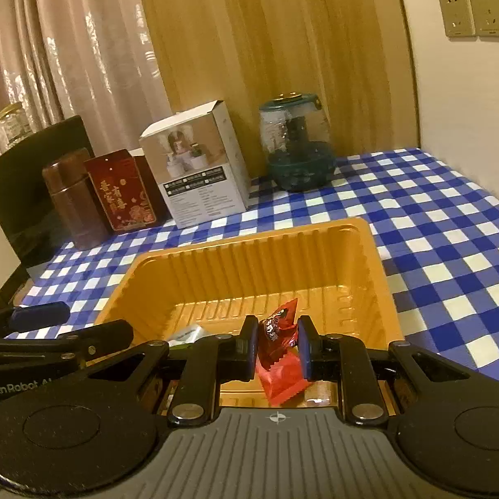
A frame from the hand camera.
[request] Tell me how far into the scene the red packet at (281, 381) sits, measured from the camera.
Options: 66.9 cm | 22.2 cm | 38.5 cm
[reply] 22.2 cm
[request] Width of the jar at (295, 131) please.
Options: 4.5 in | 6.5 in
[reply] 4.5 in
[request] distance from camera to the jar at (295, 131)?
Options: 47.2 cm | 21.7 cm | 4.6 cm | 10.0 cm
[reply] 47.2 cm
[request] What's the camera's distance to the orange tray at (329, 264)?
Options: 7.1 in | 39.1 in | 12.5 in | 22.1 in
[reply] 12.5 in
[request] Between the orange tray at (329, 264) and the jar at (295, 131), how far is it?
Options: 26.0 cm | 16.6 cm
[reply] 26.0 cm
